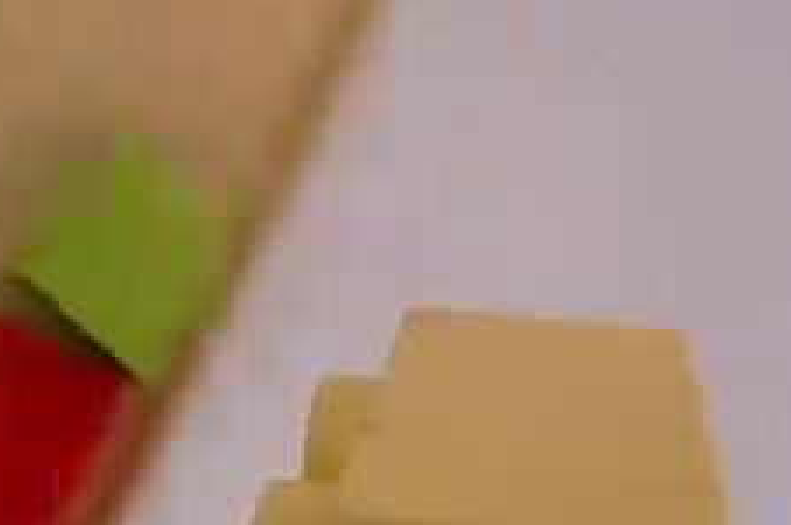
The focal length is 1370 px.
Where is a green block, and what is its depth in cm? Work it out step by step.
Location: (127, 250)
Edge pixels: (57, 186), (212, 317)
Apparent size = √((212 − 57)² + (317 − 186)²) = 203 px
Actual size ≈ 3.3 cm
Distance from the camera = focal length × actual size / apparent size = 1370 × 3.3 / 203 = 22.3 cm
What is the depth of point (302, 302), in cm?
26.8
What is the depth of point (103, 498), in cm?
25.2
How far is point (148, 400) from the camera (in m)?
0.256
